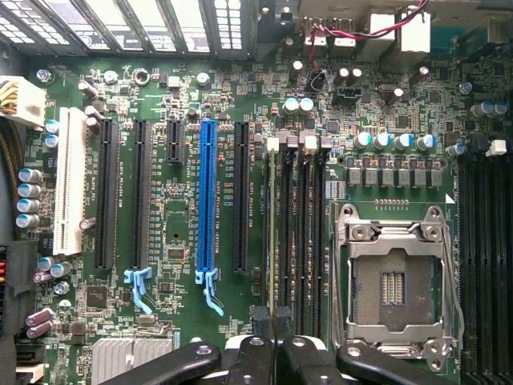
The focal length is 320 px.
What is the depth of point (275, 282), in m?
0.195
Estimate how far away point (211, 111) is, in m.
0.203
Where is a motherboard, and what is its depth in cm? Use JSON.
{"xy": [203, 192], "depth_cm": 19.3}
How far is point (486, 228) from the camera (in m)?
0.201
